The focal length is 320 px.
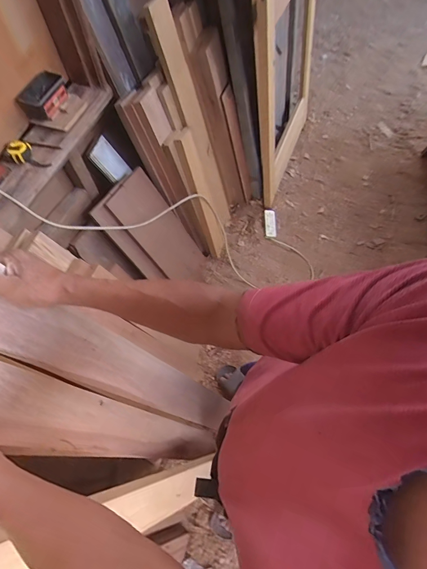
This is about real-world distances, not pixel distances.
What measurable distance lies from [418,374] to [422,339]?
25 millimetres

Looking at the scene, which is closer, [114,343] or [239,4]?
[114,343]

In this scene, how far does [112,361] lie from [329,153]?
1950 mm

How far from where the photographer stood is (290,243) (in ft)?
5.670

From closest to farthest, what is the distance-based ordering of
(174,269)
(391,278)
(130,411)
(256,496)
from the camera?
(391,278), (256,496), (130,411), (174,269)

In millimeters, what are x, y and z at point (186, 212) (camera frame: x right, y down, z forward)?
(-121, -326, 1467)

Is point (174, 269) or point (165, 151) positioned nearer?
point (165, 151)

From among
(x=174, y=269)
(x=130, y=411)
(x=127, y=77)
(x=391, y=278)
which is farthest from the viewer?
(x=174, y=269)

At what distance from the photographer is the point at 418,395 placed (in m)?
0.207

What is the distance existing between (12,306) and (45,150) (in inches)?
29.20

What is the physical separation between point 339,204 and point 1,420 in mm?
1892

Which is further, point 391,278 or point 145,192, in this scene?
point 145,192

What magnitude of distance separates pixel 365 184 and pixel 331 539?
6.849 ft

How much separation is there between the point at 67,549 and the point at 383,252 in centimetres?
180.9

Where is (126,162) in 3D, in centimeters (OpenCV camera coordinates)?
(-36.8, -51.6, 136.8)

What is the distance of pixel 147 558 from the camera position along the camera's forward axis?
0.332m

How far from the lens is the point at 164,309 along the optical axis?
17.21 inches

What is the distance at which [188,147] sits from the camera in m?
1.291

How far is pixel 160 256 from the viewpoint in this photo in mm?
1607

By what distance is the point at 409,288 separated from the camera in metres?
0.245

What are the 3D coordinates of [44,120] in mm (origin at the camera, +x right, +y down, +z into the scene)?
(-515, -498, 985)

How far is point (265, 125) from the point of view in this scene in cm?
144.1

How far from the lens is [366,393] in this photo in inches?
9.26
